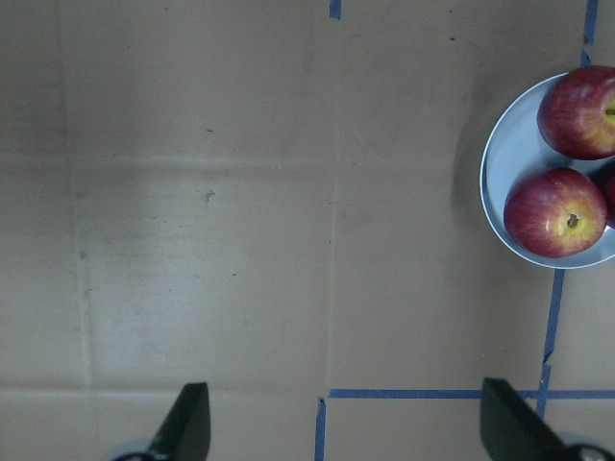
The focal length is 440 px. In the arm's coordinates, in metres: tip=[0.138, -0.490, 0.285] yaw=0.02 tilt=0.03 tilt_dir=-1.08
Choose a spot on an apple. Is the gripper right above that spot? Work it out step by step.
Apple: at (555, 206)
Going straight down, the gripper lands at: (318, 254)
Gap right in the image ~ 0.195 m
Gap up in the image ~ 0.049 m
Image right, in the arm's axes = (cos(yaw), sin(yaw)) = (cos(0.02), sin(0.02)) = (1.000, 0.020)
Image up, in the arm's axes = (-sin(yaw), cos(yaw)) = (-0.020, 1.000)
Move = gap right * image right + gap up * image up = 0.195 * (1.000, 0.020) + 0.049 * (-0.020, 1.000) = (0.194, 0.053) m
New position = tip + move = (0.138, -0.490) + (0.194, 0.053) = (0.332, -0.437) m
Distance to move = sqrt(0.194**2 + 0.053**2) = 0.201 m
Lined up (within 0.02 m)? 0.201 >= 0.02, so no
